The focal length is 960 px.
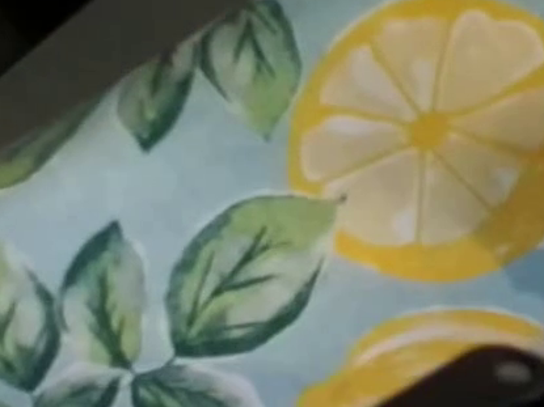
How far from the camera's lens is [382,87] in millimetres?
244

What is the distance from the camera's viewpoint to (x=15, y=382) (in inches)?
10.44

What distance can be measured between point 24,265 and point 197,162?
50 mm

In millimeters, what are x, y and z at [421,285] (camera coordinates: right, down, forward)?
(40, 22, 255)

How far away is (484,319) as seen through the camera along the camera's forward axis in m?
0.255

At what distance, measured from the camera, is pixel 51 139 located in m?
0.259

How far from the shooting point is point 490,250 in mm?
252

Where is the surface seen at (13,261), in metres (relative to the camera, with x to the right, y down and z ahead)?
(-0.062, 0.014, 0.260)

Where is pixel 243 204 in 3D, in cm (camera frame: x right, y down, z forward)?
(-0.7, 0.0, 25.4)

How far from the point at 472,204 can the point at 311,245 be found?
4.4 centimetres

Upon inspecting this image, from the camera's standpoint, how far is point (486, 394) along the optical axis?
0.112 metres

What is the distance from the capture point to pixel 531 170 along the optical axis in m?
0.246

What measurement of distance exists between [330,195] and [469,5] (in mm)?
61

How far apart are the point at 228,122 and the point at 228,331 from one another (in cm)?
5.5

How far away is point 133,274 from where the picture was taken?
0.848ft

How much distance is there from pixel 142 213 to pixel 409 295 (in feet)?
0.235

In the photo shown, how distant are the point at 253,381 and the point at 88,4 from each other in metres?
0.770

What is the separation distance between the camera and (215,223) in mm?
255
